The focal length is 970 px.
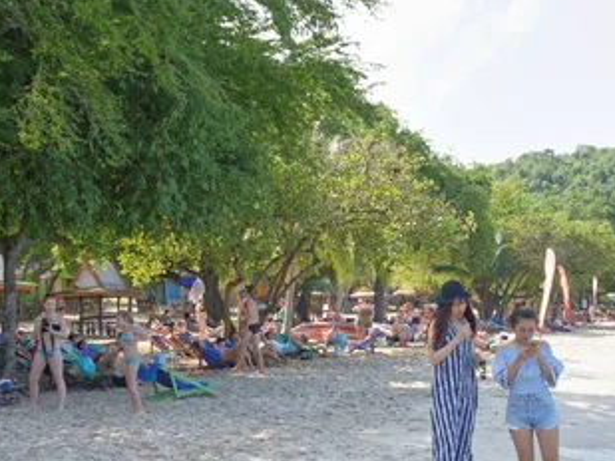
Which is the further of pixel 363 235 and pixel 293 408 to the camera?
pixel 363 235

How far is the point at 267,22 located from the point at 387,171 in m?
8.79

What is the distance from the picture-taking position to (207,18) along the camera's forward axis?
1293 centimetres

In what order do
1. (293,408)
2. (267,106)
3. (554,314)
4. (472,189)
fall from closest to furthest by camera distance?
1. (293,408)
2. (267,106)
3. (472,189)
4. (554,314)

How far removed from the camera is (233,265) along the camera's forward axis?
22911 mm

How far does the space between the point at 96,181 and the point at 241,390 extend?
3952 millimetres

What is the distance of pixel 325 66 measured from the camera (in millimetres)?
16238

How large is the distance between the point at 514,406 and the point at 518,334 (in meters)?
0.49

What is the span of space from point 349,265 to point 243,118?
15390 mm

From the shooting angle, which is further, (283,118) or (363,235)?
(363,235)

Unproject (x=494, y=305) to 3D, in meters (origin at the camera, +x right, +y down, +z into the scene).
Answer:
(10.92, 4.36, 56.57)

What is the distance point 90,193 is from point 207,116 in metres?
1.82

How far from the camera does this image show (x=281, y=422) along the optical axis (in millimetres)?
11410

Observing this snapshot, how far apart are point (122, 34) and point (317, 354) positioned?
14.4 metres

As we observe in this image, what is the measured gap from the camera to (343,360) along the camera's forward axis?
22.6 metres

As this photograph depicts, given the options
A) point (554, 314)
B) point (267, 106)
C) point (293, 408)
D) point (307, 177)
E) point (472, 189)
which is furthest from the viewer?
point (554, 314)

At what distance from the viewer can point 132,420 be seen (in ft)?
37.1

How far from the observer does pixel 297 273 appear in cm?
2725

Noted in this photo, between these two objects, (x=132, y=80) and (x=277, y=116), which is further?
(x=277, y=116)

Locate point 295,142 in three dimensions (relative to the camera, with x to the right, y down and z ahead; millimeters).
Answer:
(-208, -1565, 17282)

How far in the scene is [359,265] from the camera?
30693mm

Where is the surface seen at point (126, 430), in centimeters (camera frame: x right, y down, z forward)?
(-195, 216, 1050)

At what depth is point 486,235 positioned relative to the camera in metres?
44.3
